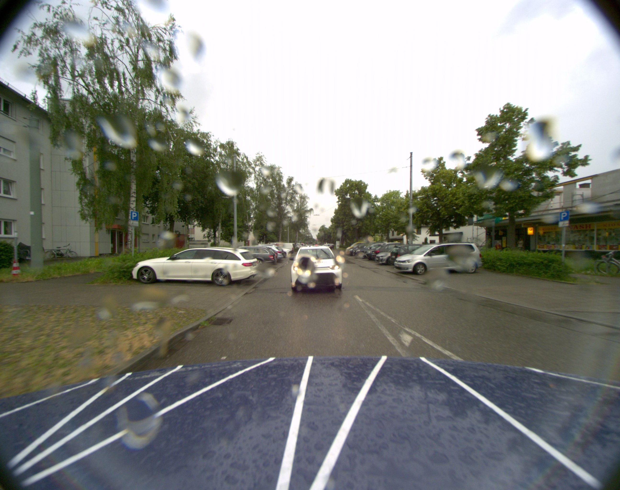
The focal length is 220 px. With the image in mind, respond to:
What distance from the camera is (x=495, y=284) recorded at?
904 centimetres

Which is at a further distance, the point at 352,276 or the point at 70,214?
the point at 70,214

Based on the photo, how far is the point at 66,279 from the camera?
9164 millimetres

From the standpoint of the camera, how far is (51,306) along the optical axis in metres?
5.70

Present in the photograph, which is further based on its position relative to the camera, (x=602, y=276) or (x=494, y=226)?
(x=494, y=226)

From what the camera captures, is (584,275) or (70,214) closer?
(584,275)

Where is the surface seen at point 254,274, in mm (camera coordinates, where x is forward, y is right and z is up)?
(9062, -2358, -1122)

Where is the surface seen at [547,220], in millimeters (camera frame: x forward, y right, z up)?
(18069, 19584, 2245)

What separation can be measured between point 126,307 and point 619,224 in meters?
27.5

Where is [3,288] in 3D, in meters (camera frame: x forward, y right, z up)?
(7.48, -10.56, -1.42)

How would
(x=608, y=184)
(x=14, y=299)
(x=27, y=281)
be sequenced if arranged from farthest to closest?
(x=608, y=184) > (x=27, y=281) > (x=14, y=299)

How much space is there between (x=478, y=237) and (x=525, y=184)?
21276mm

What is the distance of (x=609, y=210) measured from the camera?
1405 centimetres

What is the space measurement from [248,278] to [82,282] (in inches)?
272

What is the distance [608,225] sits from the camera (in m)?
15.3

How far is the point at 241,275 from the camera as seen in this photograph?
27.4 feet

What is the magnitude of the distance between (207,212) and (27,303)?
2276cm

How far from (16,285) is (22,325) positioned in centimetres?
587

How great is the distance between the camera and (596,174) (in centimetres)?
1554

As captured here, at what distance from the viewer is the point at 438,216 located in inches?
1007

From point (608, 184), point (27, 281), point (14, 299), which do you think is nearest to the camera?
point (14, 299)

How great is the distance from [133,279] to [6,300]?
2872 mm

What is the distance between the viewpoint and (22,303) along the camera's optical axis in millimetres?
5950
